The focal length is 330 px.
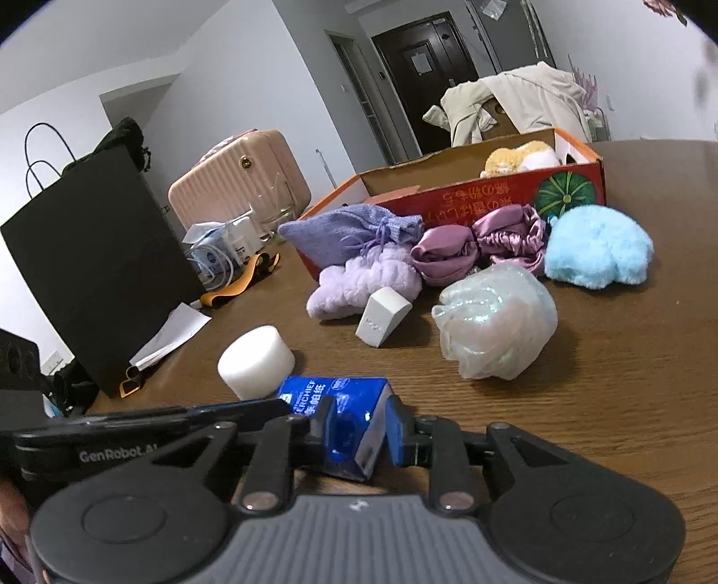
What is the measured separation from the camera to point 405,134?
3.967m

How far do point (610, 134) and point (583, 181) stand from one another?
1.894 meters

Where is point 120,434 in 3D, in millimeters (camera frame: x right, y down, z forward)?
(-87, 40, 94)

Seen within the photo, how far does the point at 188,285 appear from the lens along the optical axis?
19.81 inches

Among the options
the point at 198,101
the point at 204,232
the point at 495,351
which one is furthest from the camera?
the point at 198,101

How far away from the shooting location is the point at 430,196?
0.273 m

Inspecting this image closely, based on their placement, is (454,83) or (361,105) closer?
(361,105)

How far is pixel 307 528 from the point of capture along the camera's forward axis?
0.156 ft

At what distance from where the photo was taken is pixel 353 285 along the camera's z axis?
0.848 ft

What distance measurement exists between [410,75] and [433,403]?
4.826m

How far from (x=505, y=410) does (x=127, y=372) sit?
0.440m

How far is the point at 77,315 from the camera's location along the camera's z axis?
35.3cm

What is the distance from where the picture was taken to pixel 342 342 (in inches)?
10.48

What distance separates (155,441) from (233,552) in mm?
85

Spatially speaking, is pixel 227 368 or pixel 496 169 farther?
pixel 496 169

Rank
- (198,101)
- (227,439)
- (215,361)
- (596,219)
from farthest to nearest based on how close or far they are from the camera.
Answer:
(198,101) > (215,361) > (596,219) > (227,439)

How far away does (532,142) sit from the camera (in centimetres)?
33.9

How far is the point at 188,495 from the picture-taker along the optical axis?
51 mm

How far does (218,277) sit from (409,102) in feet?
14.611

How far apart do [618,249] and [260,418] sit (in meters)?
0.237

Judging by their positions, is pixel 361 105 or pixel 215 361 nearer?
pixel 215 361

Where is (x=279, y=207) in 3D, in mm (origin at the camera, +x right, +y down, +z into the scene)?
(-164, -239, 637)

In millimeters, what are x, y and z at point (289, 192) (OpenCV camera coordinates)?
(-150, -279, 659)
